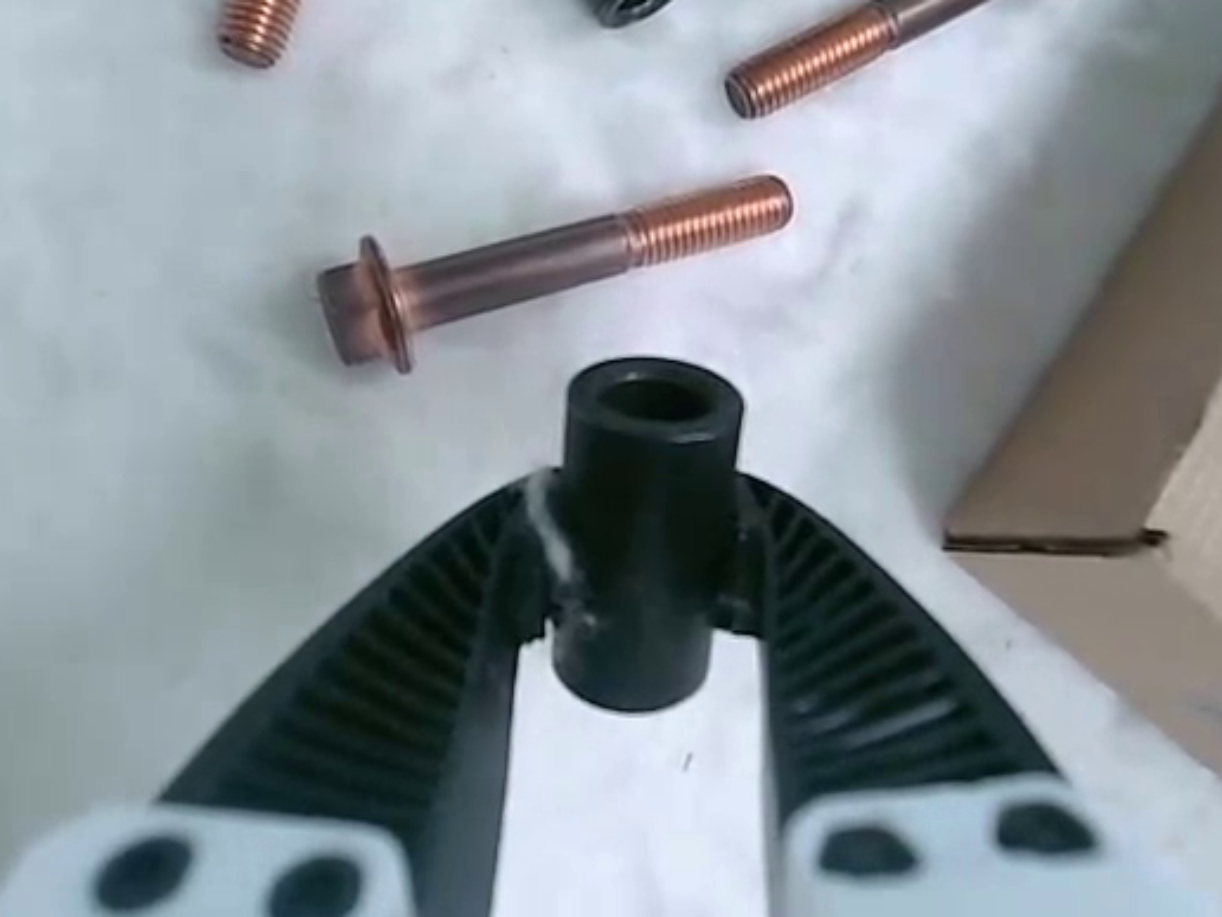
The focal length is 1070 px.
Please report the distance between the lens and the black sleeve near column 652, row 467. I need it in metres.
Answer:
It's about 0.109 metres away.
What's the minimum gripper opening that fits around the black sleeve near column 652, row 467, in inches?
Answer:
About 0.9 inches.
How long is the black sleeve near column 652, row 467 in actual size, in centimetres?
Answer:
Best guess, 4.1 centimetres.
